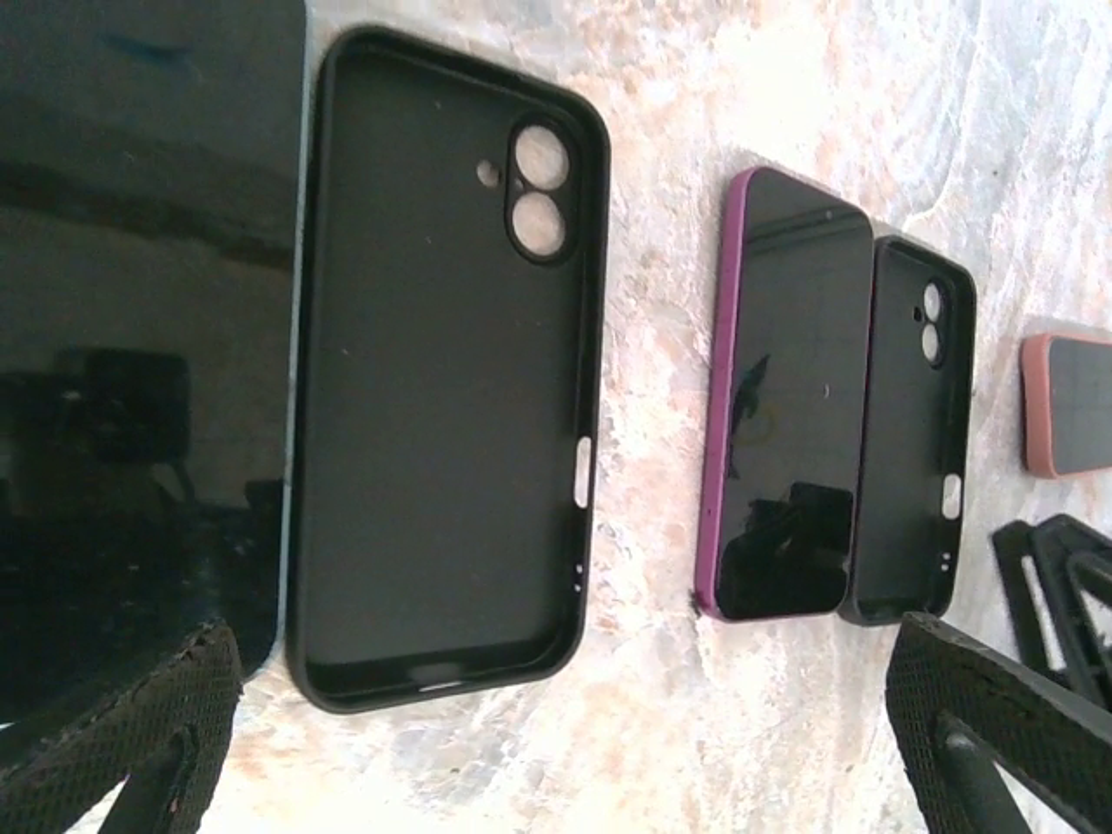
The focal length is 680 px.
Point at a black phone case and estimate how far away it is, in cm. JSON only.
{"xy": [449, 360], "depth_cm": 16.3}
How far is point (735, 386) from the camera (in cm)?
21.5
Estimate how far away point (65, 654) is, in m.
0.117
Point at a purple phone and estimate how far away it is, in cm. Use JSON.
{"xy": [789, 360], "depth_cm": 22.8}
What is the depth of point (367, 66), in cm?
15.0
